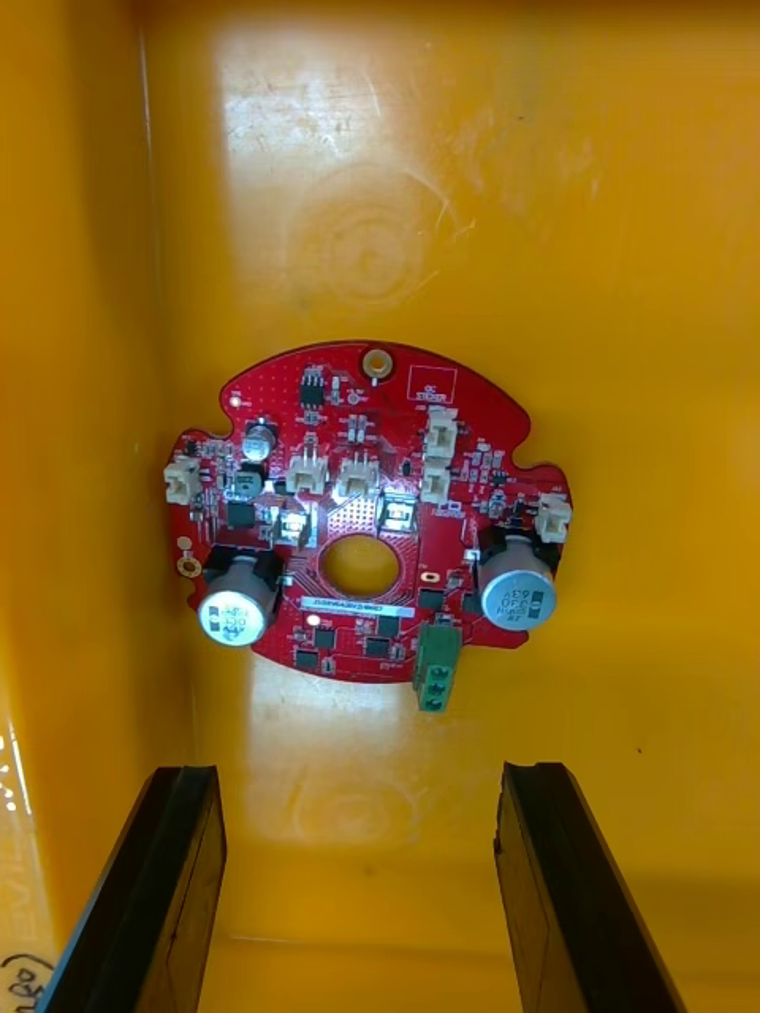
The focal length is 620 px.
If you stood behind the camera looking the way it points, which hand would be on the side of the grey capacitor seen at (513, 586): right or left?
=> right
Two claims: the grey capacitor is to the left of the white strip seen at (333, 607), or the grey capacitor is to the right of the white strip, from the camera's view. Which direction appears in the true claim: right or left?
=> right
